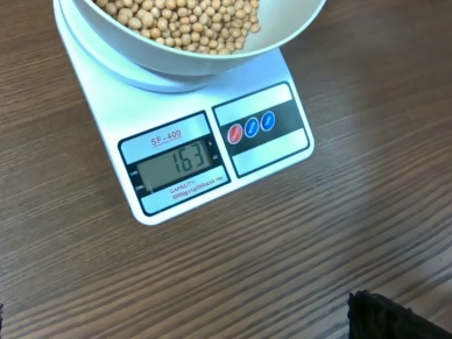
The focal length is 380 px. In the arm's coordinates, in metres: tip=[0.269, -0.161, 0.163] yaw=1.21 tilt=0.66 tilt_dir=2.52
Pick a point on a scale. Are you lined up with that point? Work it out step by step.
Scale: at (202, 134)
Going straight down, the gripper lands at: (130, 267)
Error right in the picture ~ 0.045 m
Error up in the picture ~ 0.094 m
Picture right, in the arm's axes = (cos(yaw), sin(yaw)) = (cos(1.21), sin(1.21)) = (0.353, 0.936)
Picture up, in the arm's axes = (-sin(yaw), cos(yaw)) = (-0.936, 0.353)
Move = error right * picture right + error up * picture up = 0.045 * (0.353, 0.936) + 0.094 * (-0.936, 0.353) = (-0.072, 0.075) m
Target = tip + move = (0.269, -0.161) + (-0.072, 0.075) = (0.197, -0.086) m
Distance to move = sqrt((-0.072)**2 + 0.075**2) = 0.104 m
Lined up (within 0.02 m)? 0.104 >= 0.02, so no
